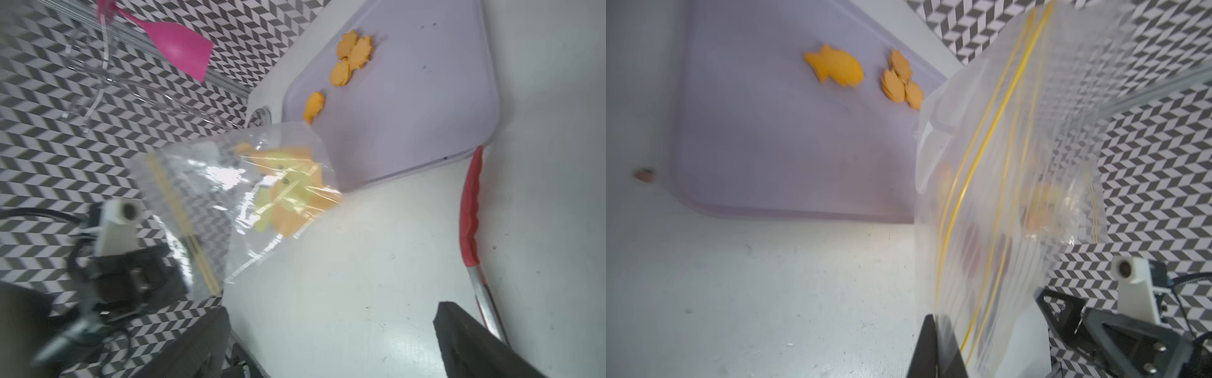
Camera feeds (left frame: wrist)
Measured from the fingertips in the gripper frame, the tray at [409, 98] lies 10.2 cm to the right, 7.2 cm up and 20.0 cm forward.
